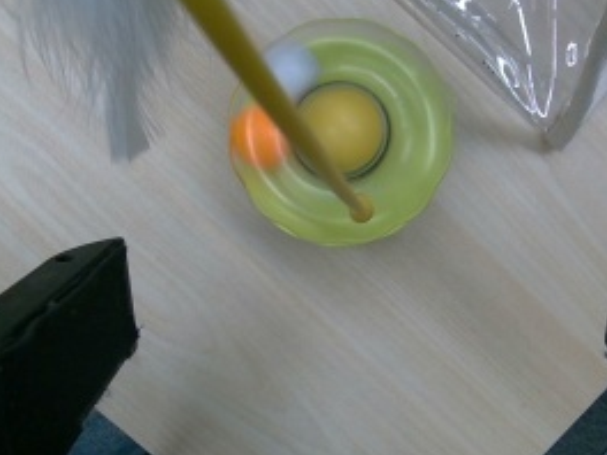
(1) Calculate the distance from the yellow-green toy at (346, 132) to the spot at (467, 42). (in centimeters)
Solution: Just about 10 cm.
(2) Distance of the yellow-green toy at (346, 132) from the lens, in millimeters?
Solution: 178 mm or so.
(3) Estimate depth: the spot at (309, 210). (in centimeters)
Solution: It's roughly 19 cm from the lens.
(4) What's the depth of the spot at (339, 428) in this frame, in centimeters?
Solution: Roughly 25 cm.
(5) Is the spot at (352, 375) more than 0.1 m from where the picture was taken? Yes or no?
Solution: yes
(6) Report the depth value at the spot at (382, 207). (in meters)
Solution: The depth is 0.19 m.
